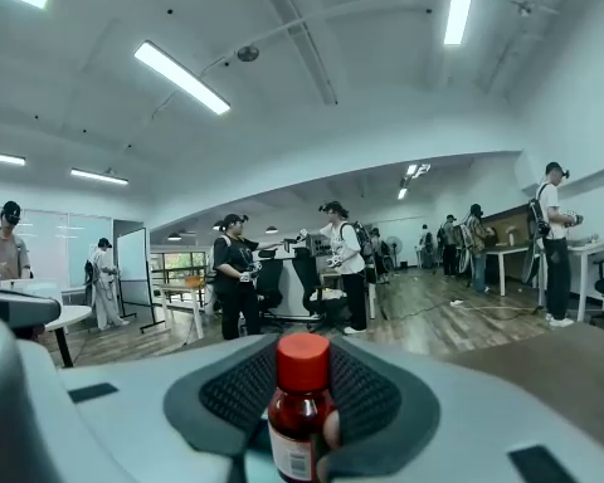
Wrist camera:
point (x=287, y=152) minus point (x=386, y=125) depth (metres): 0.58
camera range to point (x=179, y=115) (metres): 2.61
point (x=183, y=193) depth (metres): 3.92
point (x=296, y=194) depth (from camera) (metres): 5.34
